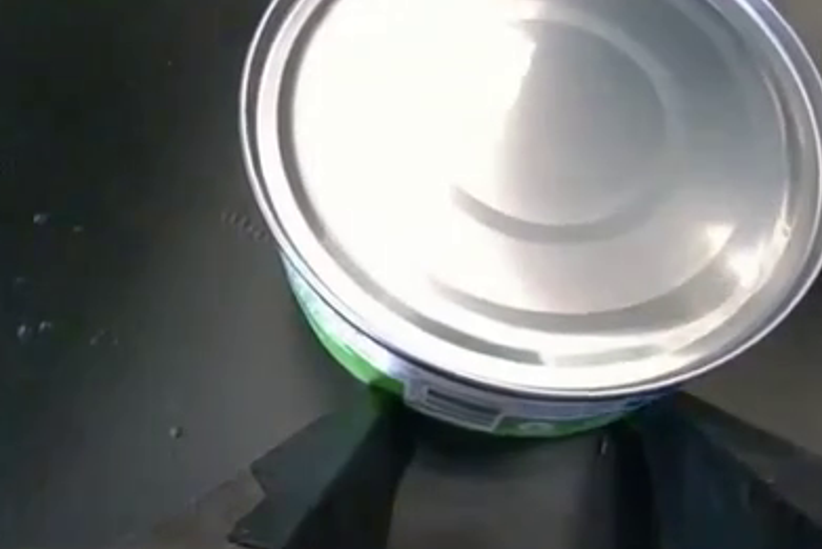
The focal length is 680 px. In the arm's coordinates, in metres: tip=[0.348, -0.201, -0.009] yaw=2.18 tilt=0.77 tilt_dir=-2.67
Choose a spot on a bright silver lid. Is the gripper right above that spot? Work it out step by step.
Bright silver lid: at (541, 131)
Going straight down, the gripper lands at: (522, 411)
Offset right in the picture ≈ -0.005 m, ignoring height (the point only appears right of the landing spot because of the viewpoint)
Offset up in the picture ≈ 0.026 m
Picture right, in the arm's axes = (cos(yaw), sin(yaw)) = (cos(2.18), sin(2.18)) = (-0.572, 0.820)
Picture up, in the arm's axes = (-sin(yaw), cos(yaw)) = (-0.820, -0.572)
Move = offset right × picture right + offset up × picture up = -0.005 × (-0.572, 0.820) + 0.026 × (-0.820, -0.572) = (-0.018, -0.019) m
Goal = tip + move = (0.348, -0.201) + (-0.018, -0.019) = (0.330, -0.220) m
Length of the move = √((-0.018)² + (-0.019)²) = 0.026 m
Lined up (within 0.02 m)? 0.026 ≥ 0.02, so no
